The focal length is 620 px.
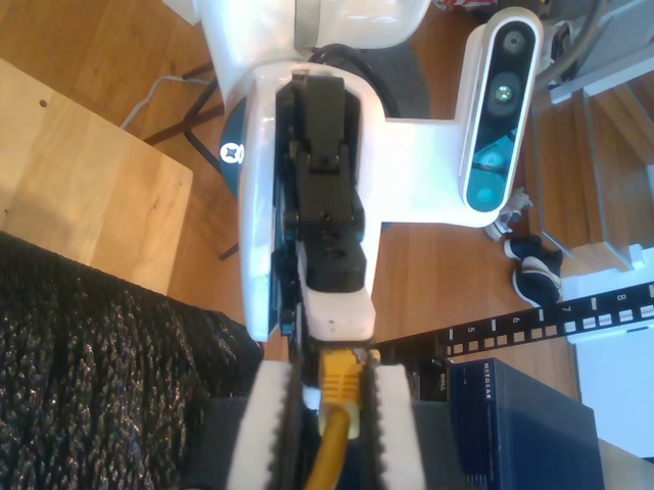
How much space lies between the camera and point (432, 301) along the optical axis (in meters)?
2.803

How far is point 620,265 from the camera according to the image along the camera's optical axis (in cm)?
379.4

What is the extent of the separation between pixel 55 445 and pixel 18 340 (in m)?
0.080

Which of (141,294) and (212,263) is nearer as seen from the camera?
(141,294)

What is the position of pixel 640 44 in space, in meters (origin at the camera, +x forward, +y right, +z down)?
(3.941, 1.921, -1.250)

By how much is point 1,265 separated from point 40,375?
0.083m

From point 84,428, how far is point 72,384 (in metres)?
0.034

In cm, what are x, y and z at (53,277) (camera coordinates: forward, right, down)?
(47.8, -21.4, 2.6)

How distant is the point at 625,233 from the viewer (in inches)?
154.59

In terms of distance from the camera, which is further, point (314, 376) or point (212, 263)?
point (212, 263)

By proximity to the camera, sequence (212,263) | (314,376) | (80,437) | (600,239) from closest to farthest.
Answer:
1. (314,376)
2. (80,437)
3. (212,263)
4. (600,239)

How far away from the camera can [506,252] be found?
11.596 ft

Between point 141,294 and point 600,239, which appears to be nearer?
point 141,294

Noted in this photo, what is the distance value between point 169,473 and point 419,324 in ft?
7.295

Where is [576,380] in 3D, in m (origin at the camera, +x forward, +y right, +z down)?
(3.607, 1.393, 0.792)

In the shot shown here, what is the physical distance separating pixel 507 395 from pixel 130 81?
155.9 cm

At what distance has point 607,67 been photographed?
13.401 feet

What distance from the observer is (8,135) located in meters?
0.580

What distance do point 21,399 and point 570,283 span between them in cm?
394.4

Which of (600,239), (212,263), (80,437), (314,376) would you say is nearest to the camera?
(314,376)

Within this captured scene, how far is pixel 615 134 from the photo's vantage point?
429.6 centimetres

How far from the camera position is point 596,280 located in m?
3.897

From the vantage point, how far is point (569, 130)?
413.2cm
